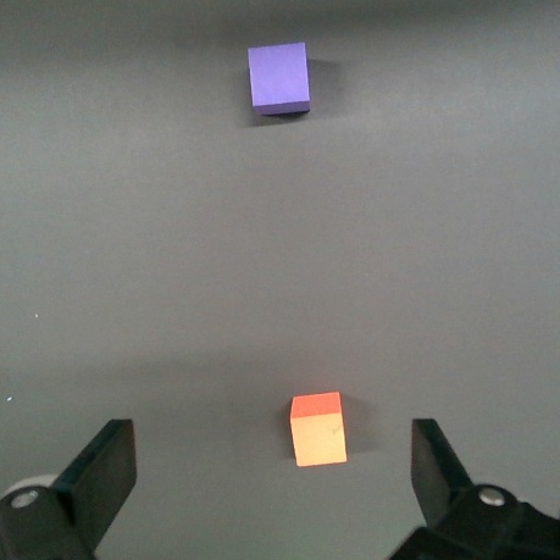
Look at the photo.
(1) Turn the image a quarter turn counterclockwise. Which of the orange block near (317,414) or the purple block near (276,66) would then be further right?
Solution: The orange block.
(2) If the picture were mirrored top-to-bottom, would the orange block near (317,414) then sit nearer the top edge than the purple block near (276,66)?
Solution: Yes.
